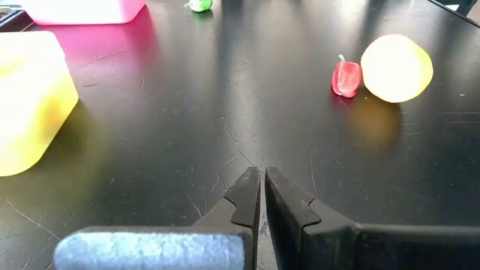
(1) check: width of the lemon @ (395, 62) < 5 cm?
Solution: no
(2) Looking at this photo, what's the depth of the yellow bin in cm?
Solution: 20.4 cm
